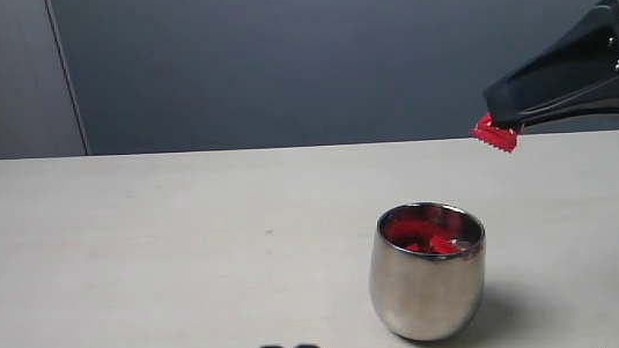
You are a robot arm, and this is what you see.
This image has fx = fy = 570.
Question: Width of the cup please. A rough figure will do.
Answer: I'd estimate 7 cm.

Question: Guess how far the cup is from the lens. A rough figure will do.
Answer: The depth is 38 cm.

